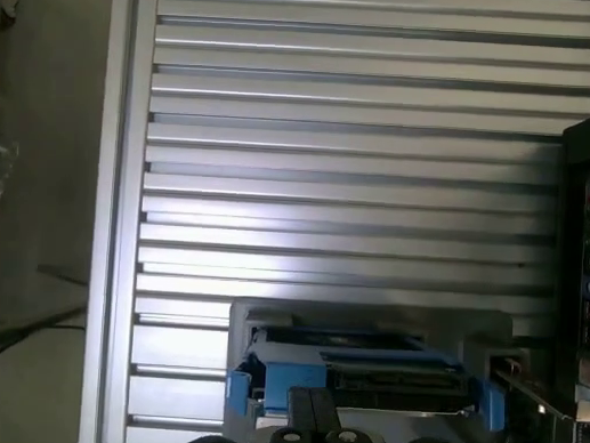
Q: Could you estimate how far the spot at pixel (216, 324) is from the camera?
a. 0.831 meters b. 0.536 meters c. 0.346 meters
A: c
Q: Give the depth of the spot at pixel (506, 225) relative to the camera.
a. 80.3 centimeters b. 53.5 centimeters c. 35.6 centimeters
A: c
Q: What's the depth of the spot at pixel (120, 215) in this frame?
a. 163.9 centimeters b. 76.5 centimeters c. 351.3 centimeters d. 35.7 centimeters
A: d
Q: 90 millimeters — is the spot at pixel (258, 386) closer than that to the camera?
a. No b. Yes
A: a
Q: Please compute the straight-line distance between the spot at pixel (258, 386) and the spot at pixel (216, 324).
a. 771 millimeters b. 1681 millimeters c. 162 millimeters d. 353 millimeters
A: c
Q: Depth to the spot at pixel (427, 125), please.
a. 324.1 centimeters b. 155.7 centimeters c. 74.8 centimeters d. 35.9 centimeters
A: d
